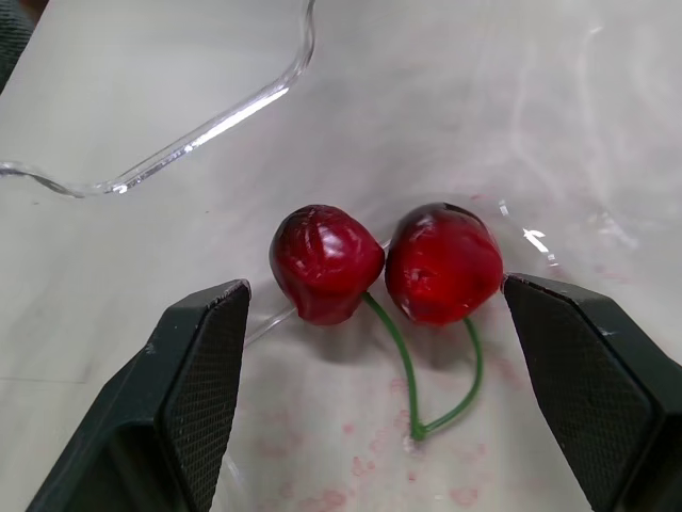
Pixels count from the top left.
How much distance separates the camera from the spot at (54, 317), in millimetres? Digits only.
139
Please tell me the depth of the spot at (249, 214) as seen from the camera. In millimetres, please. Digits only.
144
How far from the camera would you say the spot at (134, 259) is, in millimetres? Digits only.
143
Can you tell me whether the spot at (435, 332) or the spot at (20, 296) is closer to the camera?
spot at (435, 332)
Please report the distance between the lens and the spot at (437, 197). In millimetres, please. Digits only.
140
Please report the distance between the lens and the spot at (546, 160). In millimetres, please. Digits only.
140
